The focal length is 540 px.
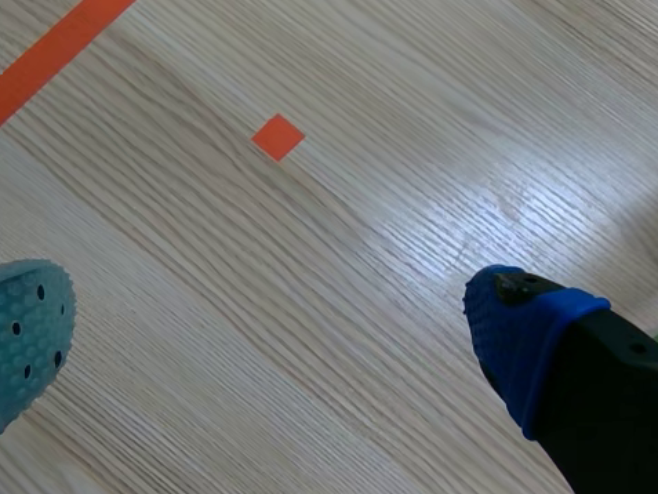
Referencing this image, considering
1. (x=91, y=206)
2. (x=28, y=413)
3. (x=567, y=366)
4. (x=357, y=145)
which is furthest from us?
(x=357, y=145)

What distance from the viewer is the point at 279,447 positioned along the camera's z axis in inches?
9.40

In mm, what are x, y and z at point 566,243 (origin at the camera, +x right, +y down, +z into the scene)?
(120, -2, 275)

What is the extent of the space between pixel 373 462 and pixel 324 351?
0.06 m

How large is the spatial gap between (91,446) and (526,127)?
0.26m

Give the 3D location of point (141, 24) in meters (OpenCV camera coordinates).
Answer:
(-0.097, -0.116, 0.282)

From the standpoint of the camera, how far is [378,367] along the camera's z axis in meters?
0.25

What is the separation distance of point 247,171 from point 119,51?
0.09 meters

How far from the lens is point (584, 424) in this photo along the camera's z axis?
0.282 ft

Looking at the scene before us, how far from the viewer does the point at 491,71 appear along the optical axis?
295 mm

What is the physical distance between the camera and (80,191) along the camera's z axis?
258mm

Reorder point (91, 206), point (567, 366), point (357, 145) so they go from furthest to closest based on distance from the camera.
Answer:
point (357, 145), point (91, 206), point (567, 366)

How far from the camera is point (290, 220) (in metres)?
0.27

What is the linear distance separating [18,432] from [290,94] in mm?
204

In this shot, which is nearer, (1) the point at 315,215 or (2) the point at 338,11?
(1) the point at 315,215

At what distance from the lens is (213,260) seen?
256 mm

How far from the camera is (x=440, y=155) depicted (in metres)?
0.28

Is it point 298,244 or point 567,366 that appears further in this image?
point 298,244

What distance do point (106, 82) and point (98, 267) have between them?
95 millimetres

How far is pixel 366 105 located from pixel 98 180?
0.14 metres

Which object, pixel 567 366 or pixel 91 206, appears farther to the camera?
pixel 91 206

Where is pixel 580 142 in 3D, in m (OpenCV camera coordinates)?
(0.133, -0.055, 0.289)

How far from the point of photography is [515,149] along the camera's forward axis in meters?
0.28
